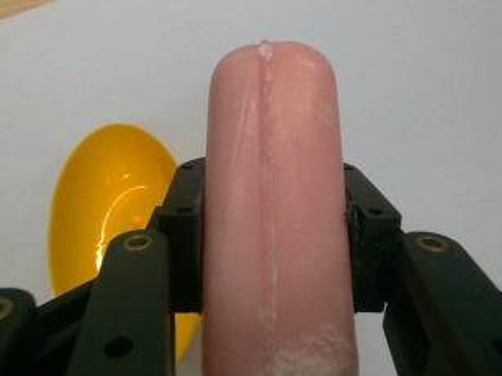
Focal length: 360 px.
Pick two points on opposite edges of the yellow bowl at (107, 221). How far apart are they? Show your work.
Real span ~ 7.5 cm
Opposite edges: (49, 247), (156, 141)
Span in the image = sqrt((156 - 49)**2 + (247 - 141)**2) = 151 px
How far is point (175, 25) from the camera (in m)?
0.29
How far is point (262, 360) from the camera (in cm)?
7.2
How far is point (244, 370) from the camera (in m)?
0.07
